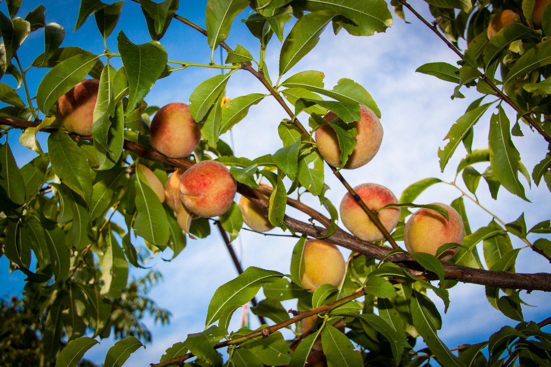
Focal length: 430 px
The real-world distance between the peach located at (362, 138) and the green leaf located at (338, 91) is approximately 5.6 cm.
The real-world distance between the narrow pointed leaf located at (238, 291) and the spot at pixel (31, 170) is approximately 29.3 cm.
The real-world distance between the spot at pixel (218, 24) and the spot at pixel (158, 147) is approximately 17.1 cm.
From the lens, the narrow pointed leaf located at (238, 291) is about 37.3 cm away.
